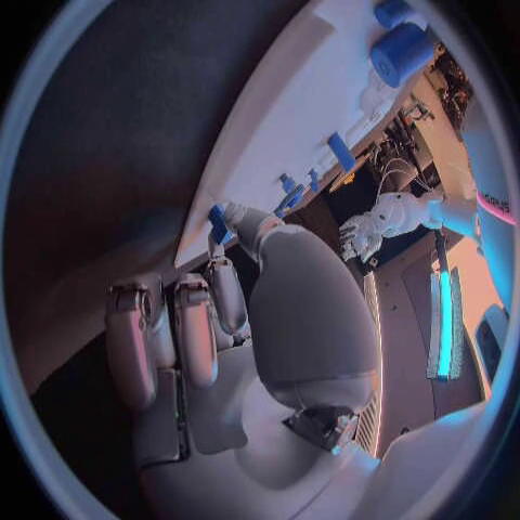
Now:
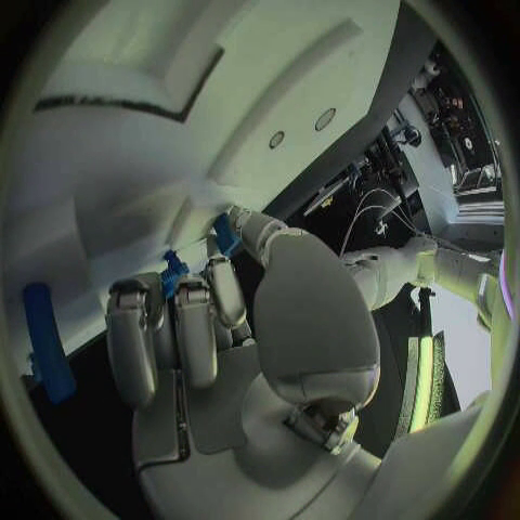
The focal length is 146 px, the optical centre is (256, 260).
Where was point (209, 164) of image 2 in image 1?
[350, 130]
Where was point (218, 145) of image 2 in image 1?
[355, 125]
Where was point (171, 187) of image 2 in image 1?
[342, 134]
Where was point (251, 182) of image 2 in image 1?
[349, 142]
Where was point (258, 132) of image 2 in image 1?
[363, 123]
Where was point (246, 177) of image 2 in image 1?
[350, 138]
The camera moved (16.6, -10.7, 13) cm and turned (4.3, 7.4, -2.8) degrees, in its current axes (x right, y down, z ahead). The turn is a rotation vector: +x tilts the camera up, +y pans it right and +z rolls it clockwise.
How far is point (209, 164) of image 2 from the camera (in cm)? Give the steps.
Same point in image 1: (350, 130)
Lens distortion: too large to triangulate
Estimated depth ≈ 7.6 cm
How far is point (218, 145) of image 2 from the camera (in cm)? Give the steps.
Same point in image 1: (355, 125)
Lens distortion: too large to triangulate
Estimated depth ≈ 6.8 cm
